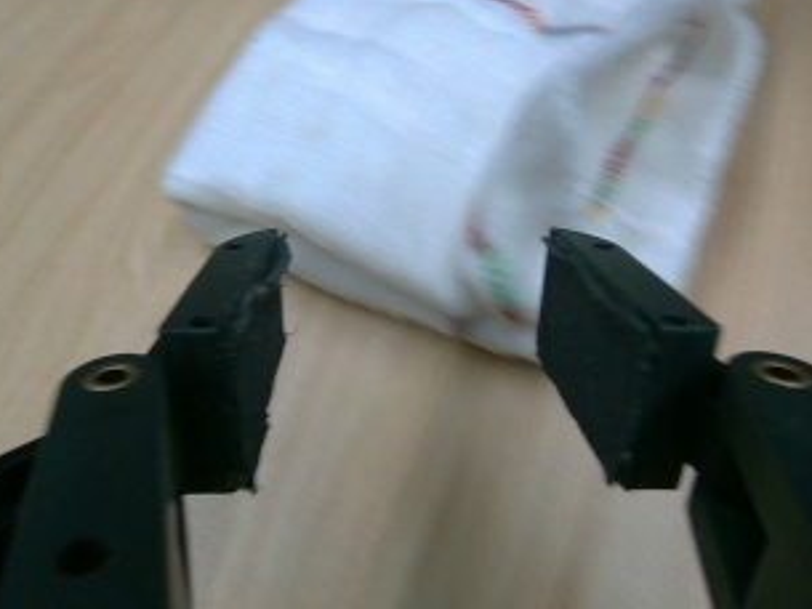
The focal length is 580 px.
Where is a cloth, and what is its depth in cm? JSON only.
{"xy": [448, 110], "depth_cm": 15.4}
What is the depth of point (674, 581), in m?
0.123
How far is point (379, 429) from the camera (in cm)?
14.6
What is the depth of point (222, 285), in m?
0.087
